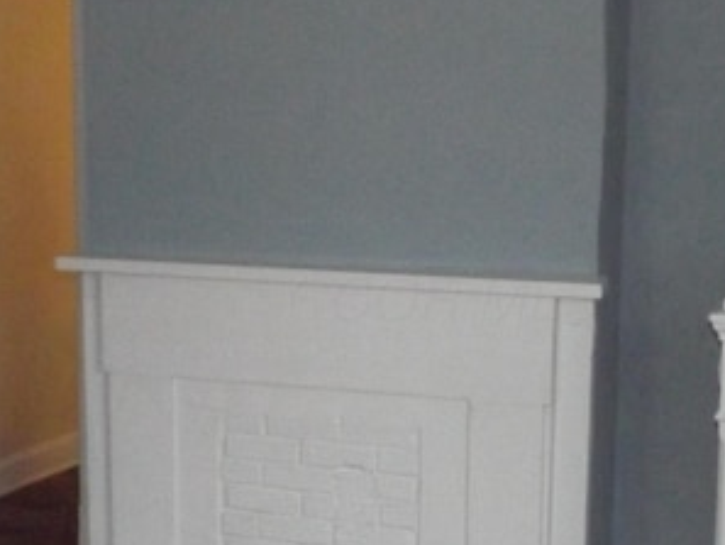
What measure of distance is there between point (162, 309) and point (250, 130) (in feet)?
1.78

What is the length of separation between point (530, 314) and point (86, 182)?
1.32 metres

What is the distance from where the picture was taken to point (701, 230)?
3383 mm

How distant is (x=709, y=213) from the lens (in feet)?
11.1

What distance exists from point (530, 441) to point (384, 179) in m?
0.76

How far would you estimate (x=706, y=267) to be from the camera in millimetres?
3388

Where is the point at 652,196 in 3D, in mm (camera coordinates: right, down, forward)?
(804, -209, 3425)

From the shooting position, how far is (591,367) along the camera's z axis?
3.07 meters

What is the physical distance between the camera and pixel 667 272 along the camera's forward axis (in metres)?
3.42

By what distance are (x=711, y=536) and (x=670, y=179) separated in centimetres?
101

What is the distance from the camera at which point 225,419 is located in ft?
11.2

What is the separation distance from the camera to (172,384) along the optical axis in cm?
346

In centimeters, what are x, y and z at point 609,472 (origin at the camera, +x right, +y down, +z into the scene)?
(69, 56, 346)

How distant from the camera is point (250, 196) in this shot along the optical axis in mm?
3354

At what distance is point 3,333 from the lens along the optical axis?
524cm

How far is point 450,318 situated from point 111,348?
0.99 meters

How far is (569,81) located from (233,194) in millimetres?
944

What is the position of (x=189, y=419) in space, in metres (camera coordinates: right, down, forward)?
(-0.47, 0.40, 3.46)
